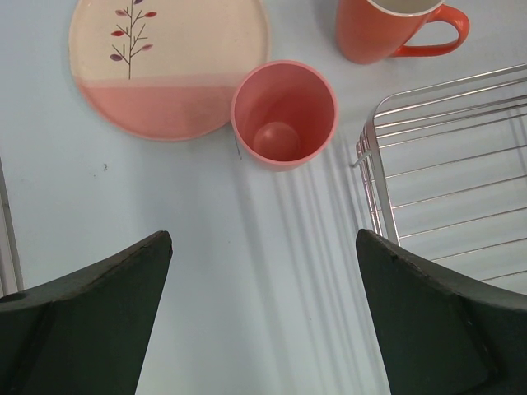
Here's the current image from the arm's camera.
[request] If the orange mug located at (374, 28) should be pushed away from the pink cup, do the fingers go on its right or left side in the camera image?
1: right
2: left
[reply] 2
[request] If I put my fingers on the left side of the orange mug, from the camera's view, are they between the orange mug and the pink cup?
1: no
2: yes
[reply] 2
